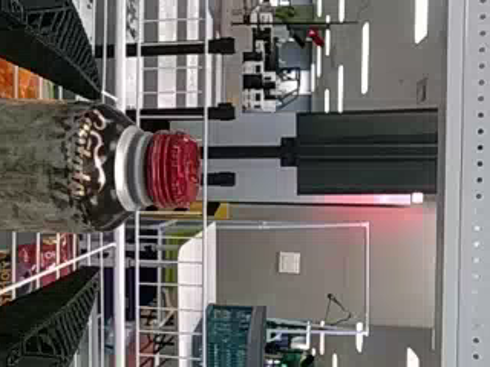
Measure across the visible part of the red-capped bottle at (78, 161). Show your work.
Real size ≈ 5.8 cm
Endpoints: (78, 103), (78, 231)
Apparent size = 231 - 103 = 128 px
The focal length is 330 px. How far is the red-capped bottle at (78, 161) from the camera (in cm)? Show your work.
Distance = focal length × real size / apparent size = 330 × 5.8 / 128 = 15.0 cm
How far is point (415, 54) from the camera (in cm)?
383.4
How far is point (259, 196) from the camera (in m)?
2.066
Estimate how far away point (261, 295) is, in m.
2.031
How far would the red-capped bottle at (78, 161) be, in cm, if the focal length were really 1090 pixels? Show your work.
Distance = focal length × real size / apparent size = 1090 × 5.8 / 128 = 49.4 cm
